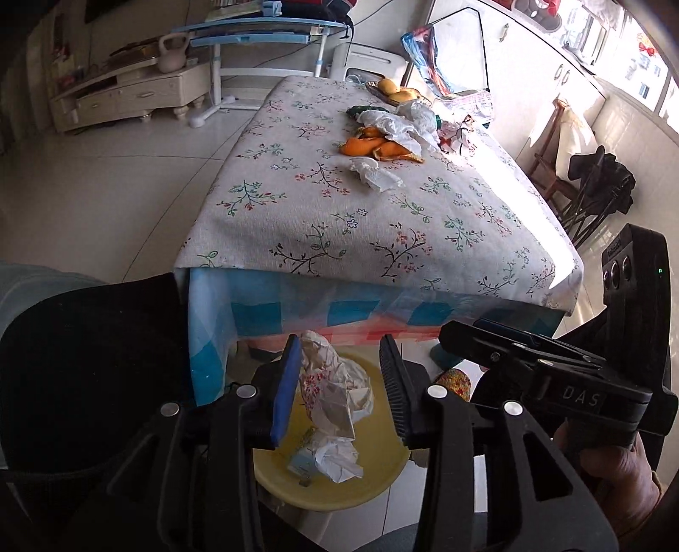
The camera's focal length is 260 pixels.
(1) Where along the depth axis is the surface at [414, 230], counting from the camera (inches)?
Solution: 8.6
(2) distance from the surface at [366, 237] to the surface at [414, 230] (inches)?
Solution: 1.8
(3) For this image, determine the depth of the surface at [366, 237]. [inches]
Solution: 8.2
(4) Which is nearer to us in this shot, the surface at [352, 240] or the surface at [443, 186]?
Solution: surface at [352, 240]
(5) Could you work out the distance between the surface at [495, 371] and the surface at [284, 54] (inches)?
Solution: 65.6
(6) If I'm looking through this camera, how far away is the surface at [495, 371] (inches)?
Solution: 4.4
